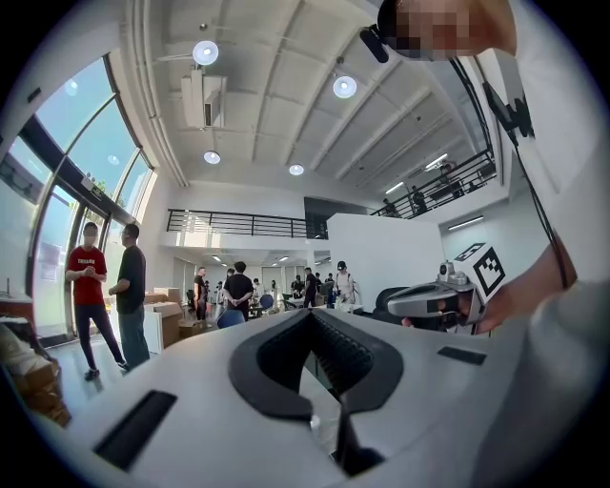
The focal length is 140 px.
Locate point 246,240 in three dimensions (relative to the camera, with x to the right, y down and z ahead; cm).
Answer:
(-202.4, -2.4, 460.9)

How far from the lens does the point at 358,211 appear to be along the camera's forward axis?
25.470 ft

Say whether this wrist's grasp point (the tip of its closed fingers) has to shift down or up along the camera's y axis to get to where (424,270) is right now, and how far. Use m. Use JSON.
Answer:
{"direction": "down", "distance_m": 0.575}

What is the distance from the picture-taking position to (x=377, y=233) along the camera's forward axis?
147.31 inches

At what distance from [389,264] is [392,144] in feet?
16.76

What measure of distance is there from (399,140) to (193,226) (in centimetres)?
851.9

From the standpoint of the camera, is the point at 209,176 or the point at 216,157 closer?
the point at 216,157

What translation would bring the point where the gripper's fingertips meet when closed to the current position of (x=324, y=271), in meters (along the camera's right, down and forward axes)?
(0.986, 1.630, 7.868)

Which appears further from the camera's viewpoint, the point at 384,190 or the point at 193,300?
the point at 384,190

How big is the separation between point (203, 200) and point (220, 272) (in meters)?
4.15

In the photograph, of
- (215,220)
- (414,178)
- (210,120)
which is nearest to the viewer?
(210,120)

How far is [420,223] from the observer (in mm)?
2687

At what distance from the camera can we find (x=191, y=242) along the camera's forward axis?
3.83 m

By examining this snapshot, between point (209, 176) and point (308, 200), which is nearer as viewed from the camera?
point (209, 176)

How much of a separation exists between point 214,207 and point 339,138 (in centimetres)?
540.0

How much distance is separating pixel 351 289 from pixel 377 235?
172.2cm

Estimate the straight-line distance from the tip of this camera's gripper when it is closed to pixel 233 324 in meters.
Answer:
2.41

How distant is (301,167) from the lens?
15.473ft

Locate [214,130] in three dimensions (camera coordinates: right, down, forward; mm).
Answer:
(-3083, -3741, 3623)

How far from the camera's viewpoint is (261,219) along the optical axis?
17.087 ft

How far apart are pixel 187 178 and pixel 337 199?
656.0cm

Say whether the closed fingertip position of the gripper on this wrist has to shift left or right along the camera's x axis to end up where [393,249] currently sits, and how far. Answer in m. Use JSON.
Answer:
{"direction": "right", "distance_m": 2.176}

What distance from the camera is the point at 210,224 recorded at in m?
4.37

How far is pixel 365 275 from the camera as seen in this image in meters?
4.06

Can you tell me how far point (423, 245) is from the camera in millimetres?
2632

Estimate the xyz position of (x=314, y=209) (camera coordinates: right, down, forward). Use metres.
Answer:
(0.337, -1.516, 6.665)

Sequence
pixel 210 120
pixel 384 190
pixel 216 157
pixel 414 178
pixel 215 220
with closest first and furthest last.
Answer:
1. pixel 210 120
2. pixel 216 157
3. pixel 215 220
4. pixel 414 178
5. pixel 384 190
